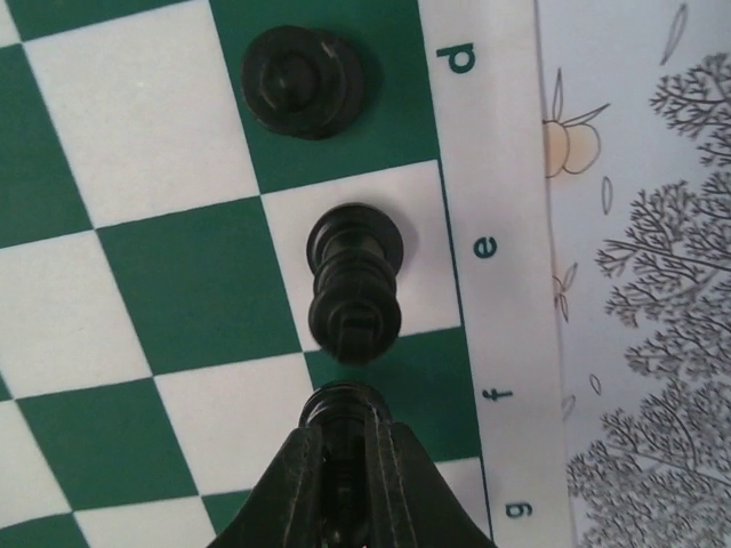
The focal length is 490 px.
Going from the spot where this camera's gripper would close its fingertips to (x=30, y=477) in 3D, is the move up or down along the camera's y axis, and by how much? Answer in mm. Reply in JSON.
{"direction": "down", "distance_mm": 19}

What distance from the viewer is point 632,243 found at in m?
0.106

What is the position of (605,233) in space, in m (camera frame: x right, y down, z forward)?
(0.050, -0.008, 0.105)

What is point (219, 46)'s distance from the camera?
9.0 centimetres

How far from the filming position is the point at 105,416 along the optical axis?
0.118 m

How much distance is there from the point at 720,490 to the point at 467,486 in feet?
0.213

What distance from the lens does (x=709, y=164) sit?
0.100 metres

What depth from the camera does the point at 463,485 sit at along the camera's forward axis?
126mm

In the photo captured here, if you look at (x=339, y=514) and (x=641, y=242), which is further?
(x=641, y=242)

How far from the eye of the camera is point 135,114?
94mm

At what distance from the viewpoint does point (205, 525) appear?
130 mm

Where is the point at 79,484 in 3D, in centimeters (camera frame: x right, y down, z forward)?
(-7.6, 5.6, 12.5)

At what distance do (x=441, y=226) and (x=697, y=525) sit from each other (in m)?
0.109

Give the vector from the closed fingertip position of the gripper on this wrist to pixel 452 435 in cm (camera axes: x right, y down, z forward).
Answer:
(2.4, 0.5, 2.6)

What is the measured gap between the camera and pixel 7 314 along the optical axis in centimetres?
10.8

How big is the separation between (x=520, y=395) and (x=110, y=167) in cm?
10.4

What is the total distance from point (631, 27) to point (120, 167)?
102 millimetres

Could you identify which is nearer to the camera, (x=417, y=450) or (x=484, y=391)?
(x=417, y=450)

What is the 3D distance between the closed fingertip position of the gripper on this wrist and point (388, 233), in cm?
4.3

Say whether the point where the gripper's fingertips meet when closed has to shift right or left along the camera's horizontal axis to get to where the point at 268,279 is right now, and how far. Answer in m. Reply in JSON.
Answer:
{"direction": "left", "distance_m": 0.019}

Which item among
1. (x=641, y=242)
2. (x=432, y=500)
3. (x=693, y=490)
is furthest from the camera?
(x=693, y=490)

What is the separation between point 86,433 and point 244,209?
0.239 ft

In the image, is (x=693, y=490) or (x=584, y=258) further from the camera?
(x=693, y=490)

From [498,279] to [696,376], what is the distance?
0.055m

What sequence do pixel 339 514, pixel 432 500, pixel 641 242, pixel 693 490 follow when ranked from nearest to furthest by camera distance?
1. pixel 432 500
2. pixel 339 514
3. pixel 641 242
4. pixel 693 490

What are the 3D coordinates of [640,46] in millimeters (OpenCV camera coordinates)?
(51, -42, 93)

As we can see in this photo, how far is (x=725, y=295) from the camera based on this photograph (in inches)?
4.33
